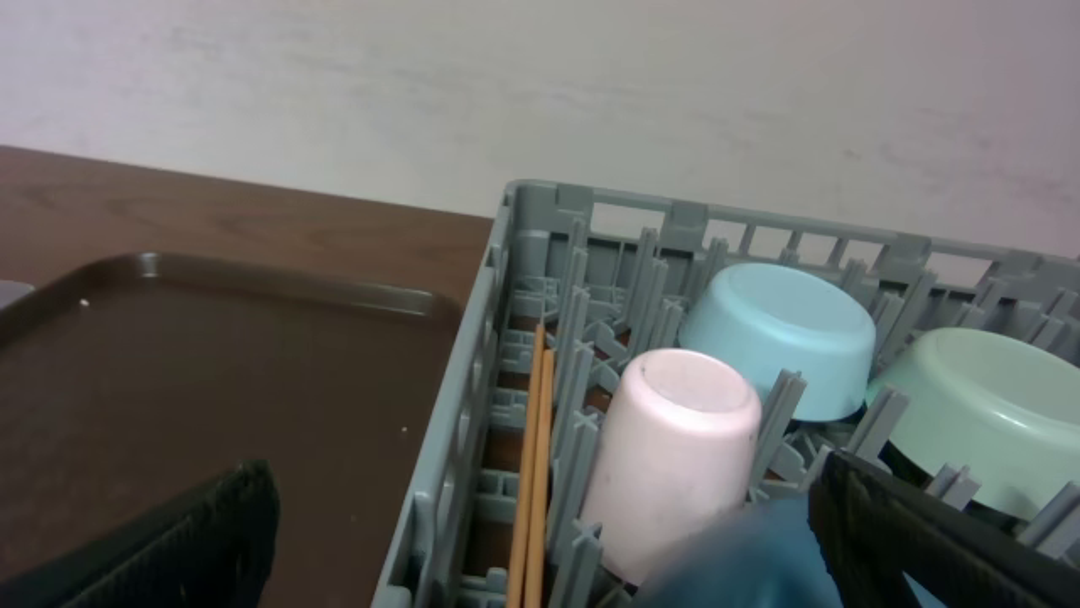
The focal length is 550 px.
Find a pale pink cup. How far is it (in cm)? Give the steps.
Location: (669, 480)
Edge pixels: (598, 451), (747, 487)
Size in the image = sqrt((747 - 598)^2 + (487 - 451)^2) = 153 px
Actual size: about 6.0 cm
Distance = focal length * actual size / size in the image = 550 * 6.0 / 153 = 21.6 cm
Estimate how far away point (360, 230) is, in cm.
55.8
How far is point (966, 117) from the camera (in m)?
0.535
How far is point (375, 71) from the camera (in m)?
0.557
